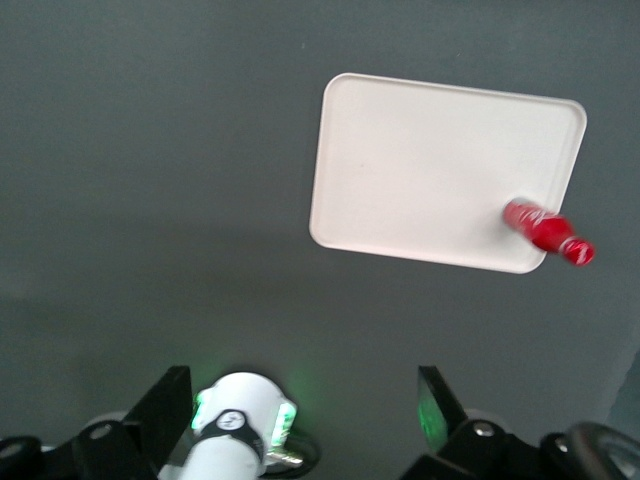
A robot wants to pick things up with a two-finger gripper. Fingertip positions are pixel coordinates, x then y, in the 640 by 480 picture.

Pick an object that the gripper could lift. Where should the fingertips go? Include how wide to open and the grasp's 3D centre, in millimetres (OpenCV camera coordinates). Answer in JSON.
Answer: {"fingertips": [[547, 260], [585, 226]], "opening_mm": 56, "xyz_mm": [282, 4, 447]}

